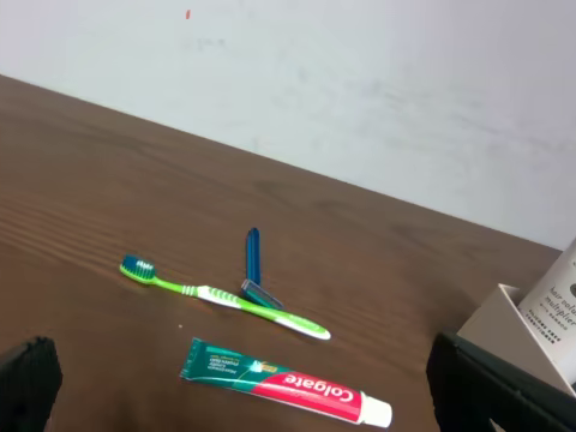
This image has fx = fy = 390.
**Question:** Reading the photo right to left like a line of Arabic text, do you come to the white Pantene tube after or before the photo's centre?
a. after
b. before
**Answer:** b. before

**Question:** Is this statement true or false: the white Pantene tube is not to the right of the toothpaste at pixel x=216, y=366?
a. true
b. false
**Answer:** b. false

